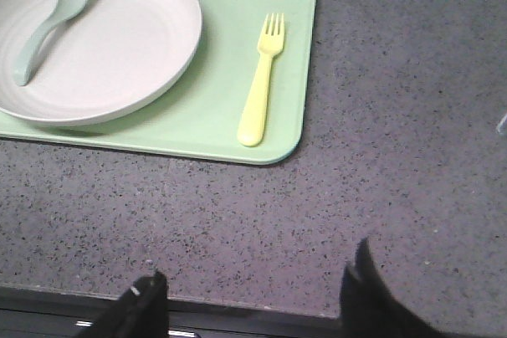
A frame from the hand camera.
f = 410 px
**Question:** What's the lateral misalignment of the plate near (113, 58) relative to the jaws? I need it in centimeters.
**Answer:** Left by 13 cm

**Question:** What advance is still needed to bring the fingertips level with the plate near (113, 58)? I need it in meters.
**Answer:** About 0.33 m

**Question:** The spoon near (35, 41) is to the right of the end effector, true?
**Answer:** No

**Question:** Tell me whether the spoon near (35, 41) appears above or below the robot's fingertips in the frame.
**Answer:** Above

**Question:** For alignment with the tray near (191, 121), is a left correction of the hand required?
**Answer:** Yes

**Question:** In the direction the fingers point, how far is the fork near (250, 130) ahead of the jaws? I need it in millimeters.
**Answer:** About 258 mm

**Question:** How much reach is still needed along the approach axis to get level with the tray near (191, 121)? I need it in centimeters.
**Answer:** About 28 cm

